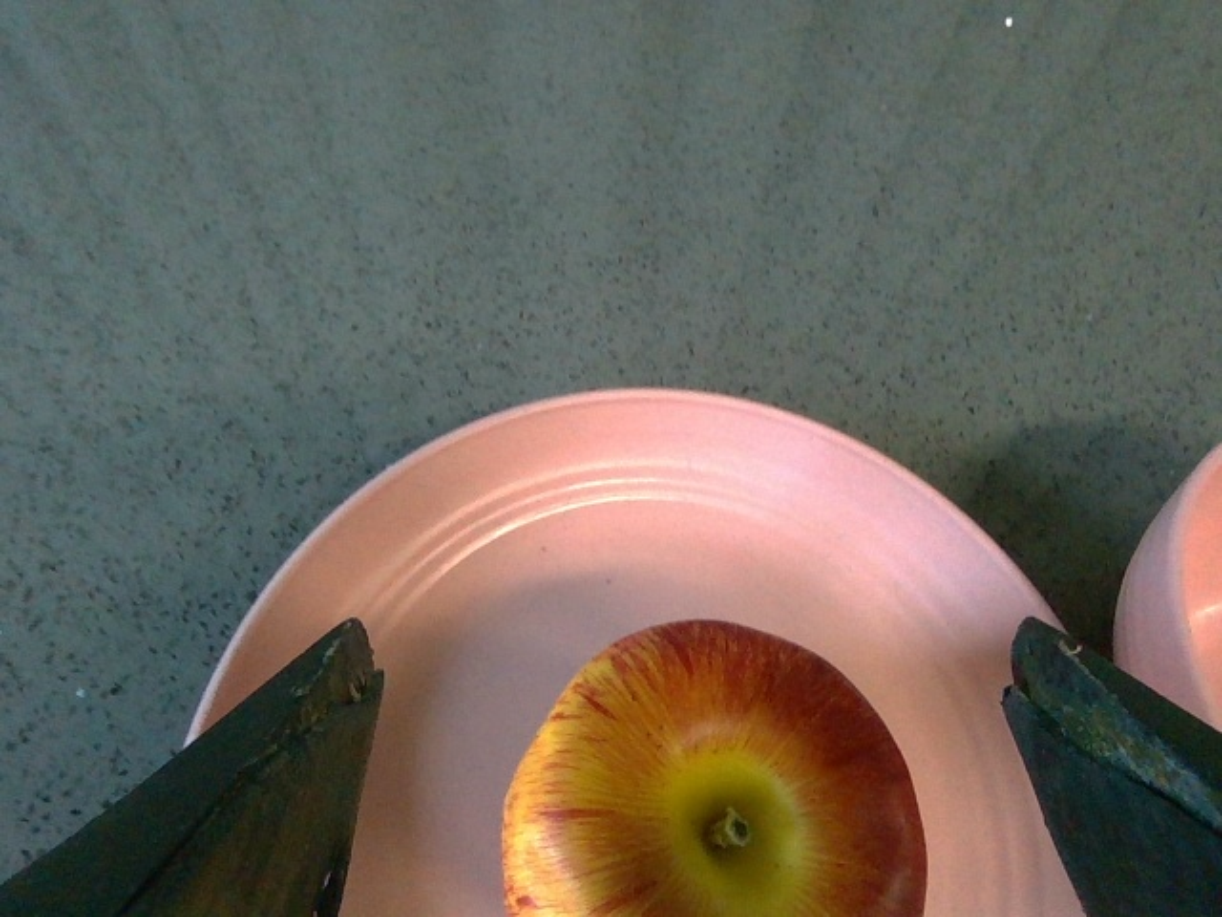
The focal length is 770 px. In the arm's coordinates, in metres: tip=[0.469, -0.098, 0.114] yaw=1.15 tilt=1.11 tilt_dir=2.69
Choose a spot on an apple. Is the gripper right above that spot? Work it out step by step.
Apple: pixel (716, 782)
Where the gripper would land: (653, 693)
Error right in the picture ≈ 0.009 m
Error up in the picture ≈ -0.013 m
Picture right, in the arm's axes = (cos(yaw), sin(yaw)) = (cos(1.15), sin(1.15)) = (0.408, 0.913)
Picture up, in the arm's axes = (-sin(yaw), cos(yaw)) = (-0.913, 0.408)
Move = error right × picture right + error up × picture up = 0.009 × (0.408, 0.913) + (-0.013) × (-0.913, 0.408) = (0.016, 0.003) m
New position = tip + move = (0.469, -0.098) + (0.016, 0.003) = (0.485, -0.095) m
Distance to move = √(0.016² + 0.003²) = 0.016 m
Lined up (within 0.02 m)? 0.016 < 0.02, so yes
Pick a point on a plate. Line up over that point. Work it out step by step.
Plate: pixel (573, 518)
Where the gripper would land: (653, 693)
Error right in the picture ≈ -0.013 m
Error up in the picture ≈ 0.064 m
Picture right, in the arm's axes = (cos(yaw), sin(yaw)) = (cos(1.15), sin(1.15)) = (0.408, 0.913)
Picture up, in the arm's axes = (-sin(yaw), cos(yaw)) = (-0.913, 0.408)
Move = error right × picture right + error up × picture up = -0.013 × (0.408, 0.913) + 0.064 × (-0.913, 0.408) = (-0.064, 0.014) m
New position = tip + move = (0.469, -0.098) + (-0.064, 0.014) = (0.405, -0.084) m
Distance to move = √((-0.064)² + 0.014²) = 0.066 m
Lined up already (within 0.02 m)? 0.066 ≥ 0.02, so no
